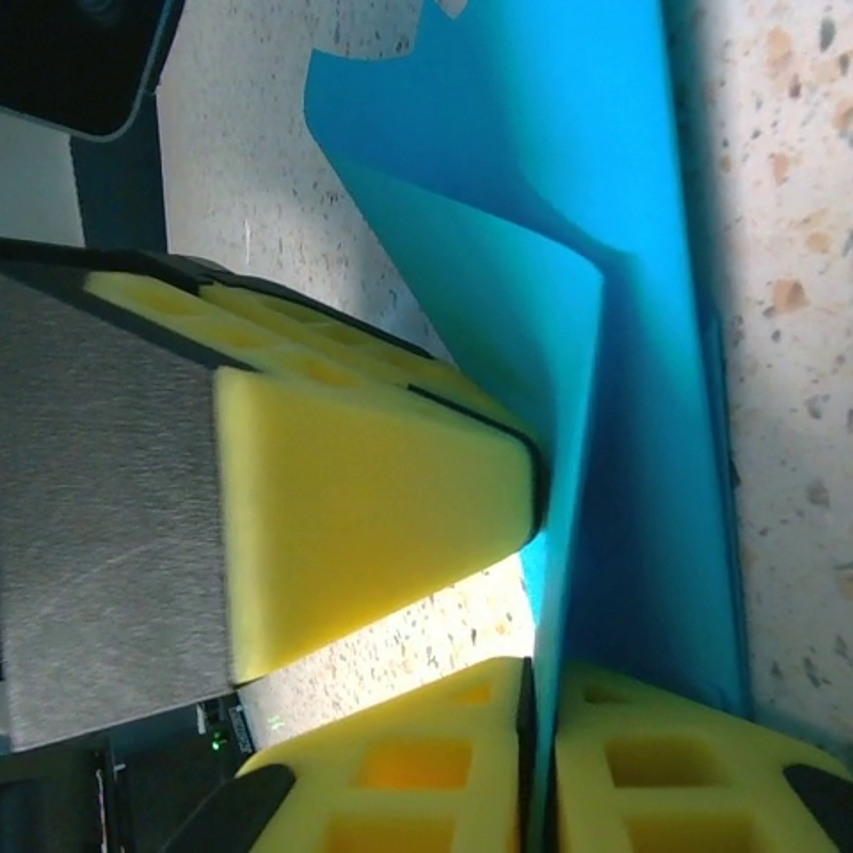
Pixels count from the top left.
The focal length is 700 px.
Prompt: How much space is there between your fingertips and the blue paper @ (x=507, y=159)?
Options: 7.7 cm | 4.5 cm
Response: 7.7 cm

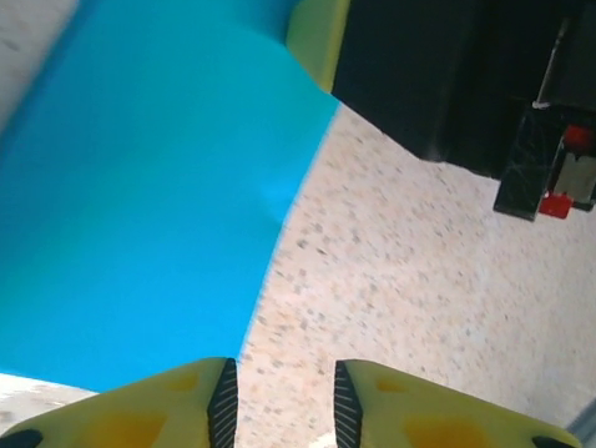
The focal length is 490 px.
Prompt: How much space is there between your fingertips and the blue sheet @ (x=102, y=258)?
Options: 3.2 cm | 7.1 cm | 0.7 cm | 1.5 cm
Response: 7.1 cm

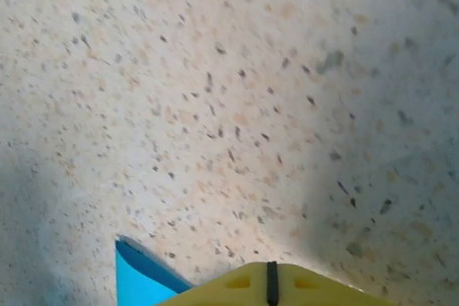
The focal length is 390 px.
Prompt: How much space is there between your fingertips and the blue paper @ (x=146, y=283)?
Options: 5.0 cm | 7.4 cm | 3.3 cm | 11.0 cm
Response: 7.4 cm

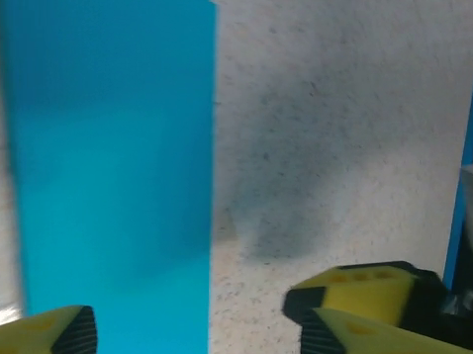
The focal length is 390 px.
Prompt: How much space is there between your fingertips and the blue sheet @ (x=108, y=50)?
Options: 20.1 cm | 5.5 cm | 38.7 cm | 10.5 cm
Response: 10.5 cm

